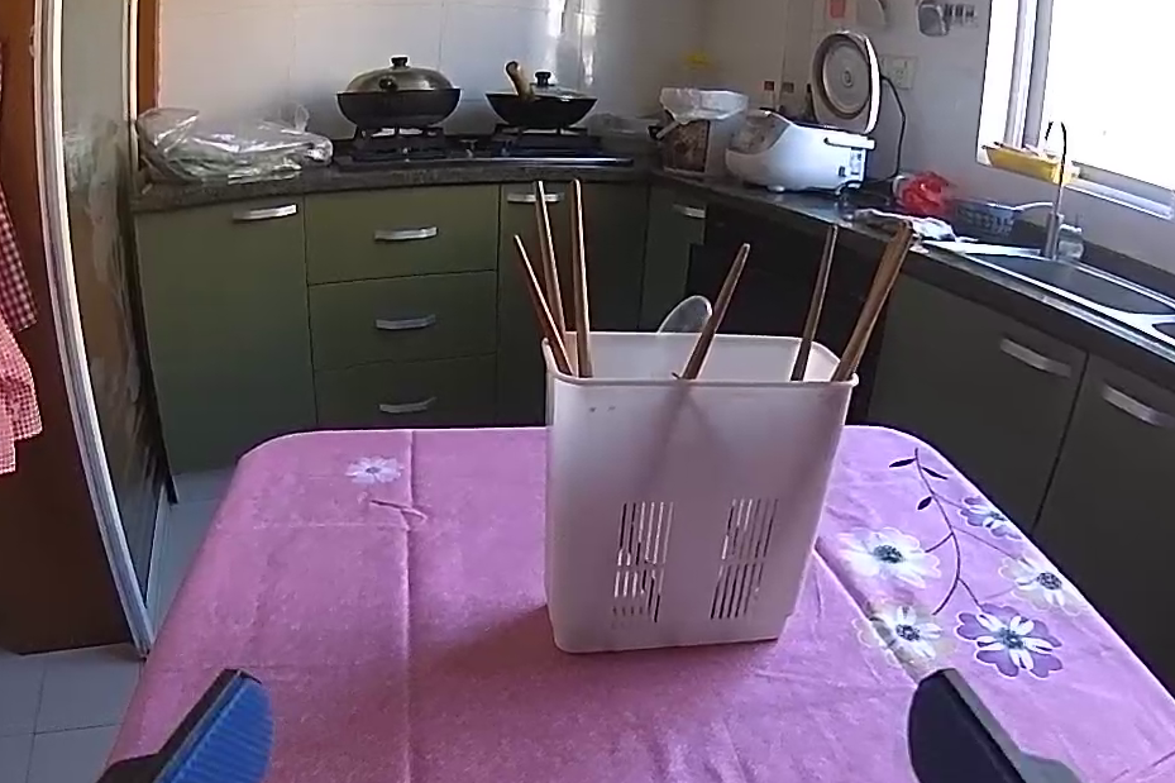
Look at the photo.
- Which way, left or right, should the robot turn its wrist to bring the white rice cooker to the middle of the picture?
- right
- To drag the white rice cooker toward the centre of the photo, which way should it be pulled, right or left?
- left
